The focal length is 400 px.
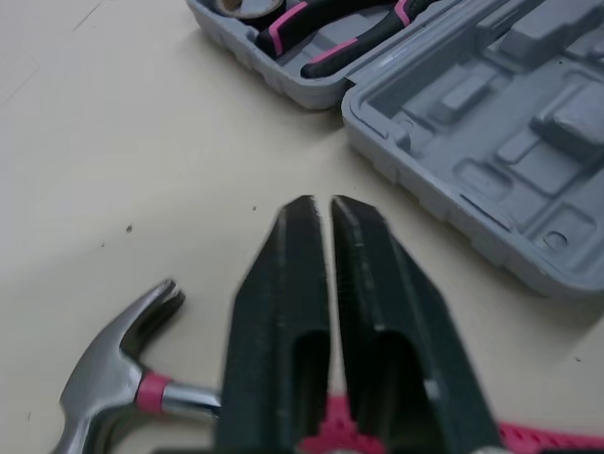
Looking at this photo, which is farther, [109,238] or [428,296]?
[109,238]

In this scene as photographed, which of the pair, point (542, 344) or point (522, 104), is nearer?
point (542, 344)

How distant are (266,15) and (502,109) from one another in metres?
0.13

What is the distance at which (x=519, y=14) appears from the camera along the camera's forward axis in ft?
0.65

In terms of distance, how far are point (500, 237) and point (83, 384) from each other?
14.9 centimetres

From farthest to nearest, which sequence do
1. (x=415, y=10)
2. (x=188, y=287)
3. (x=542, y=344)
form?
(x=415, y=10)
(x=188, y=287)
(x=542, y=344)

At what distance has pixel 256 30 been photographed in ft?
0.71

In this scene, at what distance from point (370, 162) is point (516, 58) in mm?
88

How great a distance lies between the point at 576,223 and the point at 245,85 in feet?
0.55

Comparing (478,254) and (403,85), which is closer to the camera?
(478,254)

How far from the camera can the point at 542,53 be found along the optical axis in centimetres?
18.6

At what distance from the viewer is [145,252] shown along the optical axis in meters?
0.17

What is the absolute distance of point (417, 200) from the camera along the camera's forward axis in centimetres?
16.5

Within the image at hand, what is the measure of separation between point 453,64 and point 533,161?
65mm

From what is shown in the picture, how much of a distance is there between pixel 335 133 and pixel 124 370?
13.2 cm

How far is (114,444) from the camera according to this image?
0.433 ft

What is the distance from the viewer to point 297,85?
0.595 feet

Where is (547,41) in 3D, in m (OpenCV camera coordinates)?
(0.116, -0.088, 0.186)

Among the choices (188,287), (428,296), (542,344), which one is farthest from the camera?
(188,287)

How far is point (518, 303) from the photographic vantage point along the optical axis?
0.14 m

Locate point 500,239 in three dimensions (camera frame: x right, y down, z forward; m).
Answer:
(0.067, 0.004, 0.134)

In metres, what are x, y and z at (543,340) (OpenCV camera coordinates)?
(0.078, 0.037, 0.128)

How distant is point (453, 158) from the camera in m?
0.16
